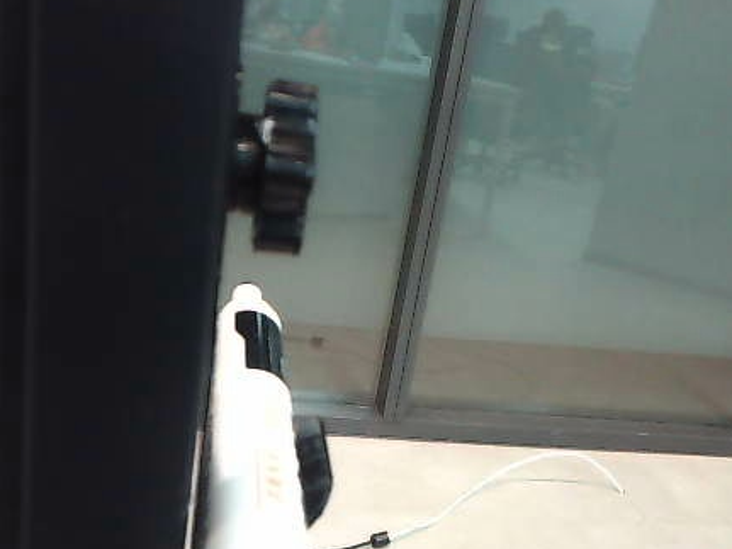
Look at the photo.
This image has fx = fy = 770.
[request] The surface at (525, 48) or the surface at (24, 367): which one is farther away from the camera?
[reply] the surface at (525, 48)
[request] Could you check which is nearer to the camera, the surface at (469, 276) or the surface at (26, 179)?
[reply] the surface at (26, 179)
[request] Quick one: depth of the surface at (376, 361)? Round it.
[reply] 1.9 m
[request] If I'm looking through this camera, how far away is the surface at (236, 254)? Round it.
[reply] 1.7 m
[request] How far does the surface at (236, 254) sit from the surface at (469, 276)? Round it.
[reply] 0.5 m
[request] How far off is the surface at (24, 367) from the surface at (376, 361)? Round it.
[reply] 1.8 m
